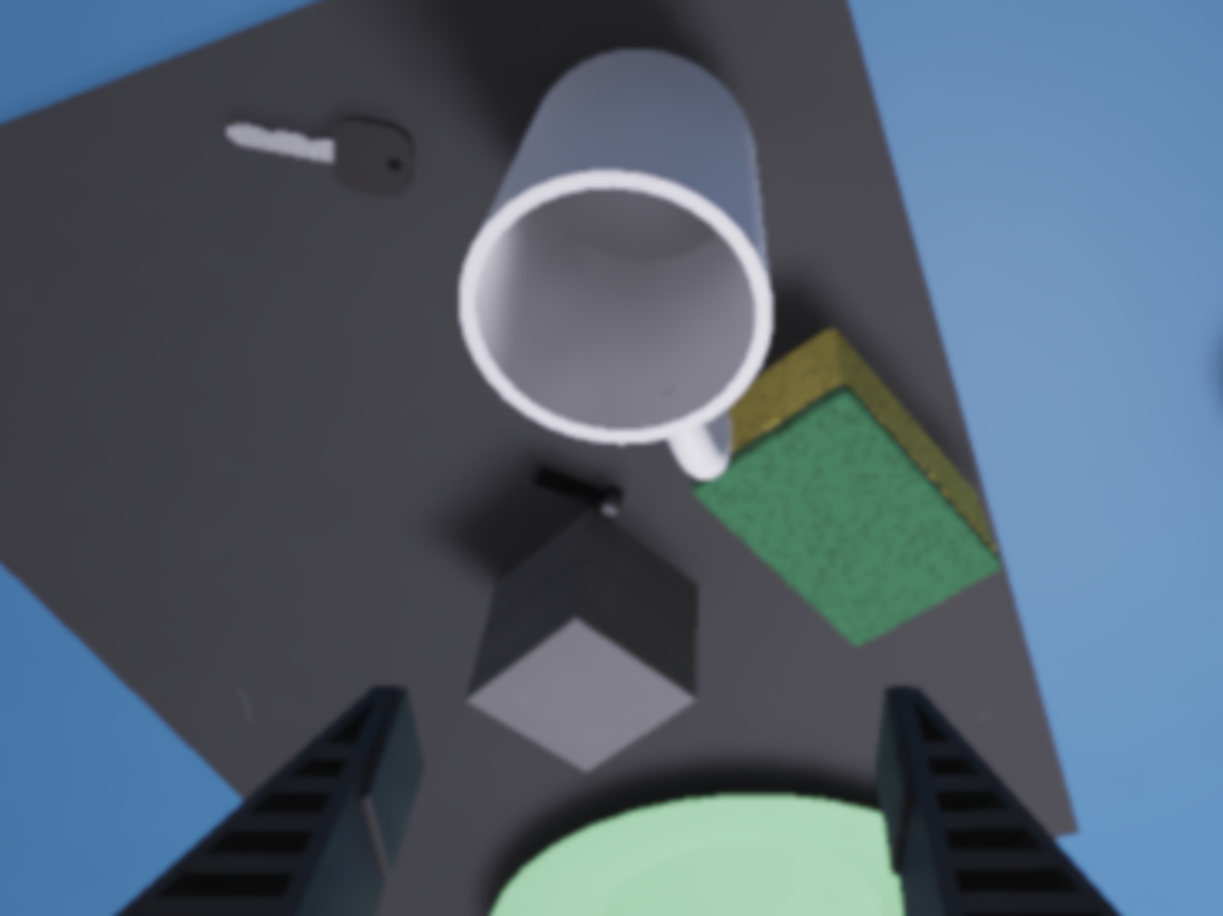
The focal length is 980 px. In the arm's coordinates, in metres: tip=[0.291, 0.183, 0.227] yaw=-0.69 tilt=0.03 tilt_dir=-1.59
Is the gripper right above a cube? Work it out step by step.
Cube: at (589, 643)
Going straight down, the gripper lands at: (683, 202)
Offset right in the picture ≈ -0.030 m
Offset up in the picture ≈ -0.131 m
Picture right, in the arm's axes = (cos(yaw), sin(yaw)) = (cos(-0.69), sin(-0.69)) = (0.771, -0.637)
Picture up, in the arm's axes = (-sin(yaw), cos(yaw)) = (0.637, 0.771)
Move = offset right × picture right + offset up × picture up = -0.030 × (0.771, -0.637) + (-0.131) × (0.637, 0.771) = (-0.107, -0.082) m
New position = tip + move = (0.291, 0.183) + (-0.107, -0.082) = (0.184, 0.101) m
Distance to move = √((-0.107)² + (-0.082)²) = 0.135 m
Lined up (within 0.02 m)? 0.135 ≥ 0.02, so no
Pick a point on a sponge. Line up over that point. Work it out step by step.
Sponge: at (847, 493)
Going straight down, the gripper lands at: (683, 202)
Offset right in the picture ≈ 0.051 m
Offset up in the picture ≈ -0.082 m
Picture right, in the arm's axes = (cos(yaw), sin(yaw)) = (cos(-0.69), sin(-0.69)) = (0.771, -0.637)
Picture up, in the arm's axes = (-sin(yaw), cos(yaw)) = (0.637, 0.771)
Move = offset right × picture right + offset up × picture up = 0.051 × (0.771, -0.637) + (-0.082) × (0.637, 0.771) = (-0.013, -0.096) m
New position = tip + move = (0.291, 0.183) + (-0.013, -0.096) = (0.278, 0.087) m
Distance to move = √((-0.013)² + (-0.096)²) = 0.097 m
Lined up before moving (within 0.02 m)? 0.097 ≥ 0.02, so no
